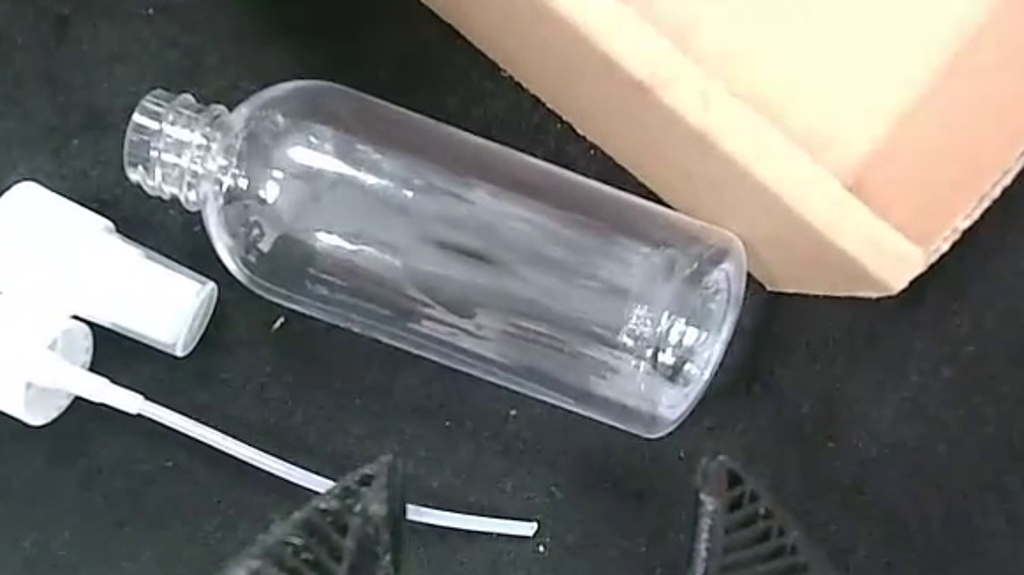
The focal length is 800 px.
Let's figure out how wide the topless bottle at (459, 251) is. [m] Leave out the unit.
0.041

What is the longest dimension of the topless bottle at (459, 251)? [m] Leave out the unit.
0.113

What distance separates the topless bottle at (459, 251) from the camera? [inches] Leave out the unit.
5.4

